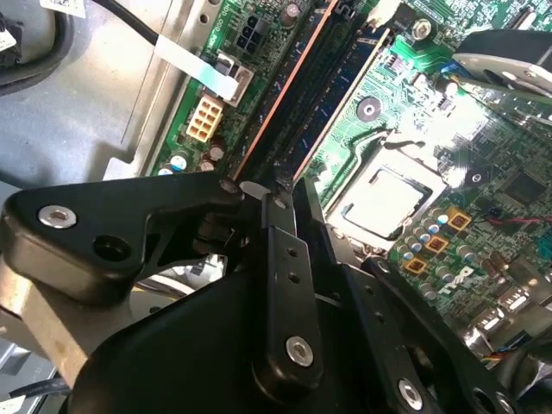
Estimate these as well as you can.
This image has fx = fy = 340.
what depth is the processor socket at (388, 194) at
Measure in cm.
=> about 18.5 centimetres
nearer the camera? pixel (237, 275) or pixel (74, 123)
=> pixel (237, 275)
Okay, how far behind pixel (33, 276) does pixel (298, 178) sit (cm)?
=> about 9.2 centimetres
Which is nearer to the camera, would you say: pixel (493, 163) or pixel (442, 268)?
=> pixel (493, 163)
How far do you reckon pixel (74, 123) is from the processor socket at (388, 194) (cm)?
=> about 17.2 centimetres
